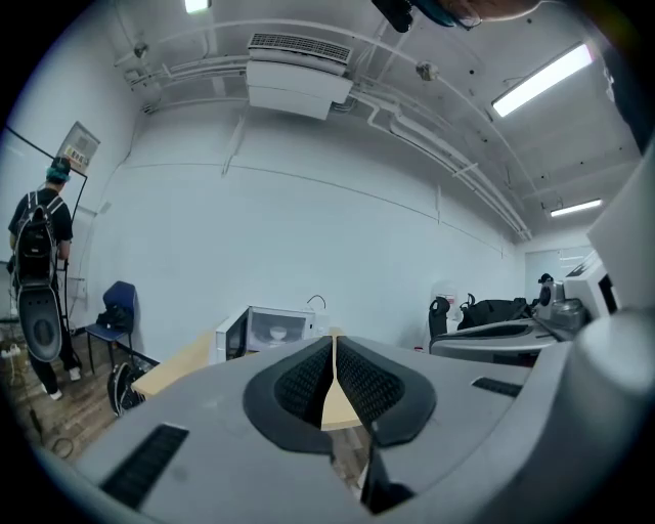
**Depth comparison between pixel [463, 260] and pixel [264, 303]: which is farther?**
pixel [463, 260]

**Depth comparison between pixel [257, 340] and pixel [225, 295]: which is farther?**
pixel [225, 295]

**Depth comparison between pixel [365, 213] and pixel [268, 237]: which is farther?**
pixel [365, 213]

